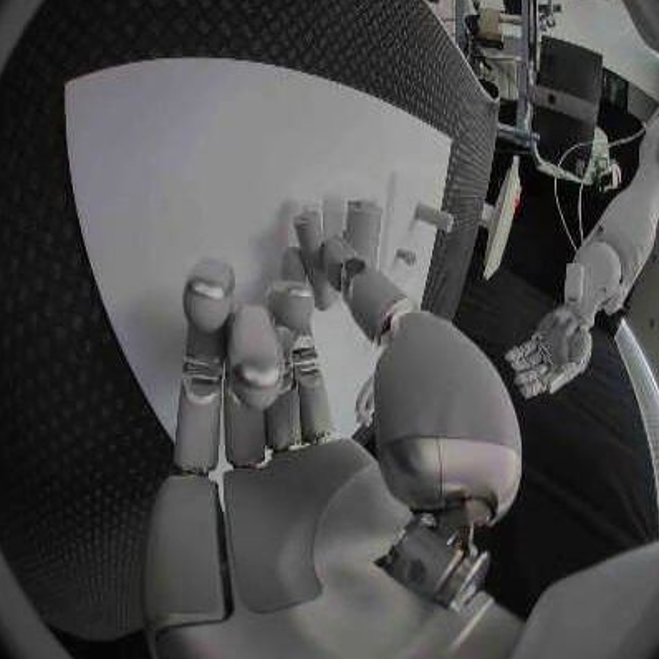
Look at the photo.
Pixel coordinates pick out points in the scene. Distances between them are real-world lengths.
The spot at (221, 192) from the spot at (444, 128), distance? A rough figure will do.
30 centimetres
Camera distance of the spot at (327, 201)? A rough figure will do.
15 centimetres
Which has the larger depth value, the spot at (262, 78) or the spot at (444, 128)?
The spot at (444, 128)
From where the camera sits, does the spot at (476, 146) lie nearer than the spot at (221, 192)?
No
